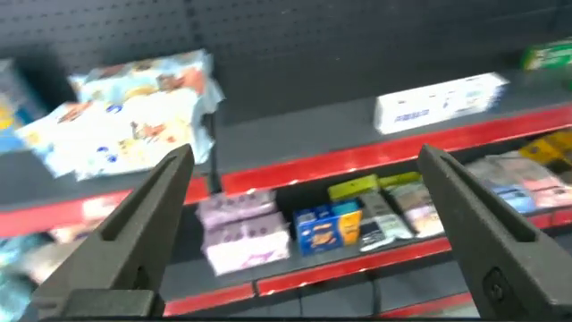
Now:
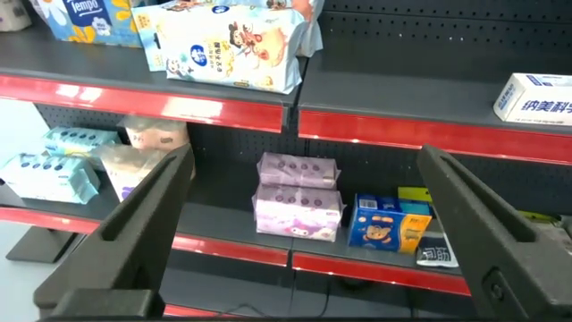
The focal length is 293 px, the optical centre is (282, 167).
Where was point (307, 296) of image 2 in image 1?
[282, 307]
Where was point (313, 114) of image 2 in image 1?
[233, 175]
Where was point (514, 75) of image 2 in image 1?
[379, 100]
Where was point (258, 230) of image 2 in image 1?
[217, 274]
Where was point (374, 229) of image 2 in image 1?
[319, 236]
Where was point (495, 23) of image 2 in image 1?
[357, 37]
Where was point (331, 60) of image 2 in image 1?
[234, 109]
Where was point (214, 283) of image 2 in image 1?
out of view
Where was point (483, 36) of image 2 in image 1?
[354, 51]
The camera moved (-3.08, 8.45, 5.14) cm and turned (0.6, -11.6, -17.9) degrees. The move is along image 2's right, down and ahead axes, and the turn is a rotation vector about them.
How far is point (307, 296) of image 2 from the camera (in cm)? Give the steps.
In image 1: (282, 307)
Lens distortion: small
With the camera's turn undone = (282, 307) rotated by (-0.6, 11.6, 17.9) degrees = (297, 314)
Disparity in y = 314 − 296 = 18 px
Pixels from centre = 314 − 167 = 147 px
Depth = (focal length × move down − pixels from centre × move ahead) ÷ disparity = (293 × 8.45 − 147 × 5.14) ÷ 18 = (2475.85 − 755.58) ÷ 18 = 1720.27 ÷ 18 = 95.6 cm
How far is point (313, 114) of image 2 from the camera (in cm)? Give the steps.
In image 1: (233, 175)
Lens distortion: small
With the camera's turn undone = (233, 175) rotated by (-0.6, 11.6, 17.9) degrees = (291, 172)
Disparity in y = 172 − 114 = 58 px
Pixels from centre = 172 − 167 = 5 px
Depth = (focal length × move down − pixels from centre × move ahead) ÷ disparity = (293 × 8.45 − 5 × 5.14) ÷ 58 = (2475.85 − 25.7) ÷ 58 = 2450.15 ÷ 58 = 42.2 cm
